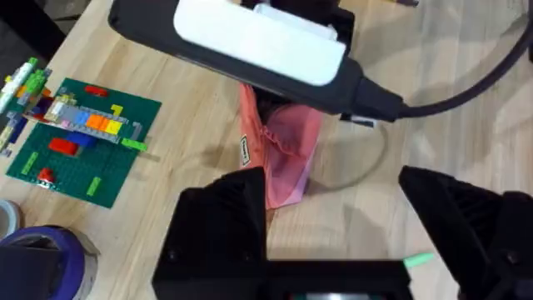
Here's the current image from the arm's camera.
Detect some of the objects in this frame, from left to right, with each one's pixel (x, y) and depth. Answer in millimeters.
red lego brick: [46, 175], 393 mm
red lego brick: [59, 145], 396 mm
blue tape roll: [72, 252], 326 mm
colorful lego structure: [85, 141], 397 mm
green lego baseplate: [97, 174], 402 mm
red lego brick: [99, 92], 440 mm
pink fabric pouch: [253, 121], 327 mm
green marker: [410, 262], 348 mm

